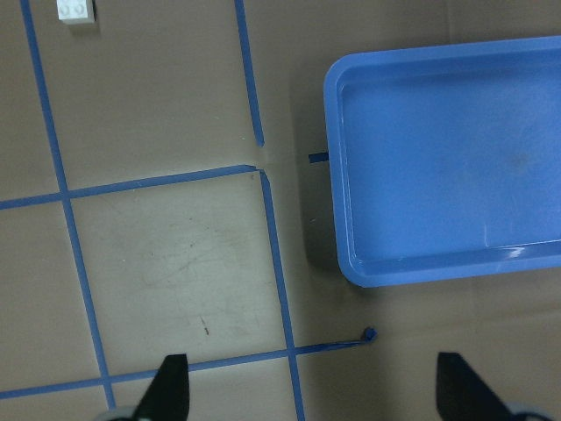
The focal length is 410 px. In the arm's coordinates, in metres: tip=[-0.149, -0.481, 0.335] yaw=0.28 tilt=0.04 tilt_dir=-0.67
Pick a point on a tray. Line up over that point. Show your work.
Tray: at (444, 133)
Going straight down, the gripper lands at: (287, 221)
Offset right in the image ≈ 0.190 m
Offset up in the image ≈ 0.104 m
Image right, in the arm's axes = (cos(yaw), sin(yaw)) = (cos(0.28), sin(0.28)) = (0.961, 0.276)
Image up, in the arm's axes = (-sin(yaw), cos(yaw)) = (-0.276, 0.961)
Move = offset right · image right + offset up · image up = 0.190 · (0.961, 0.276) + 0.104 · (-0.276, 0.961) = (0.154, 0.152) m
Target = tip + move = (-0.149, -0.481) + (0.154, 0.152) = (0.005, -0.329) m
Length of the move = √(0.154² + 0.152²) = 0.216 m
Lined up to begin with (within 0.02 m)? 0.216 ≥ 0.02, so no
